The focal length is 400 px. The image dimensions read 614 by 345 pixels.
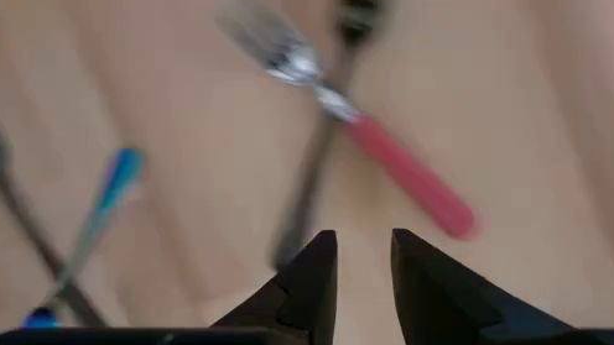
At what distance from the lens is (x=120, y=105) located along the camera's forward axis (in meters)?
0.256

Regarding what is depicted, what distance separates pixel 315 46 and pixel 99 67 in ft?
0.447

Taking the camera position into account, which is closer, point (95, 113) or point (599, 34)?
point (599, 34)

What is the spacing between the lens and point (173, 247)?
0.259 m

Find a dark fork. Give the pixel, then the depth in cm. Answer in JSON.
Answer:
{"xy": [307, 205], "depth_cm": 24.1}

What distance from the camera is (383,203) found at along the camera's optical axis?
234 millimetres

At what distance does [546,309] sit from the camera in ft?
0.731

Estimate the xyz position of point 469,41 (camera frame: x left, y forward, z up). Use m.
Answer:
(-0.091, 0.217, 0.073)

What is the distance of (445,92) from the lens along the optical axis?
0.222 metres

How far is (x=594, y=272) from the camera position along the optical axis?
217 millimetres

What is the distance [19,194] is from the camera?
0.275 m

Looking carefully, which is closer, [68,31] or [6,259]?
[68,31]

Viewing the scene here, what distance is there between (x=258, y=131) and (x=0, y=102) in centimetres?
17.3

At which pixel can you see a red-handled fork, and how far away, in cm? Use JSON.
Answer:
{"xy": [414, 179], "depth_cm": 22.8}

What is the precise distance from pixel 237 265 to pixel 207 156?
0.070 metres

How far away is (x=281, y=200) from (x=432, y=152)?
0.094 m

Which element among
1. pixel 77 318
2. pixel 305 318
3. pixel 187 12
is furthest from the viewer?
pixel 77 318

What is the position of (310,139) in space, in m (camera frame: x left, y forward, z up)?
(-0.002, 0.238, 0.020)

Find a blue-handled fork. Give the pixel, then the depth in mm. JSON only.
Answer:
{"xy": [104, 217], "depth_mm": 266}

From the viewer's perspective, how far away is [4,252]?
0.281 meters
